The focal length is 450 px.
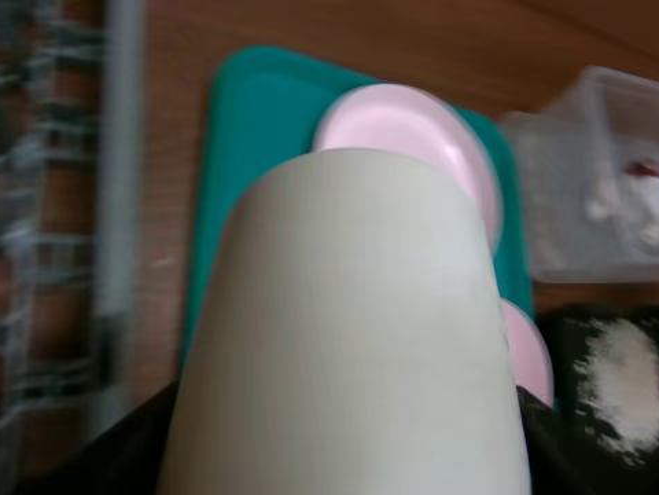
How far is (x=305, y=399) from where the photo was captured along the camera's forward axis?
0.062 metres

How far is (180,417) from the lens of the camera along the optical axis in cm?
7.5

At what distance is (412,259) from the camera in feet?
0.257

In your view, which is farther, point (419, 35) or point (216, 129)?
point (419, 35)

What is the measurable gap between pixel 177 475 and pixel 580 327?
0.479 meters

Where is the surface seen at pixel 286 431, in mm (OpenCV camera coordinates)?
(-6, 25, 60)

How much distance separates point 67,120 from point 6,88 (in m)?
0.041

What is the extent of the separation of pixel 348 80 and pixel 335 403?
0.367 metres

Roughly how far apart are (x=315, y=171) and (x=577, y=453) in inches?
2.59

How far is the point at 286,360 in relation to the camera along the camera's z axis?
0.219 ft

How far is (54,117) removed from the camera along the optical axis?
0.274 metres

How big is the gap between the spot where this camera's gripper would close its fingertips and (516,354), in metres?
0.315

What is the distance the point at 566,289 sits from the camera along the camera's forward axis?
0.460 m

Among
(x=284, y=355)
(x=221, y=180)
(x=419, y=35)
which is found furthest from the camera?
(x=419, y=35)

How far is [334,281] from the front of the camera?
0.073m

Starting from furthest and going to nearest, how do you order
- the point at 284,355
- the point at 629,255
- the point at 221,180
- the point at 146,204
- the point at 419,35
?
the point at 419,35
the point at 629,255
the point at 221,180
the point at 146,204
the point at 284,355

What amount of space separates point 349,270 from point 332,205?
1.5 cm

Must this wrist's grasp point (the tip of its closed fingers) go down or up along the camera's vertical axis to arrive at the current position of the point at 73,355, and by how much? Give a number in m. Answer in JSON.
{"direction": "down", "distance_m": 0.028}

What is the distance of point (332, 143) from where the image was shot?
1.182 feet

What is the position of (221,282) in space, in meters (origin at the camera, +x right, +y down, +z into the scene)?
(-0.021, 0.007, 0.087)

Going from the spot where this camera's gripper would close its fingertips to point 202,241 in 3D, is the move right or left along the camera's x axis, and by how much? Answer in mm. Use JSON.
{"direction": "left", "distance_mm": 87}

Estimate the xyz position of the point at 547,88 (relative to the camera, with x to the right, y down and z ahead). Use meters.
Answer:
(0.269, -0.196, 0.540)

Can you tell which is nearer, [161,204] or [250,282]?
[250,282]

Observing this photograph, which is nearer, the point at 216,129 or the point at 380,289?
the point at 380,289

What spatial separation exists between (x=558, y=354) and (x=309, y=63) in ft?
1.089

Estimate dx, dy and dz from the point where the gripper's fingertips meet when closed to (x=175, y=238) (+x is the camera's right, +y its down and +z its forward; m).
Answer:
(-0.107, -0.040, 0.210)

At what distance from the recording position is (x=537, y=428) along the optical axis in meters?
0.073
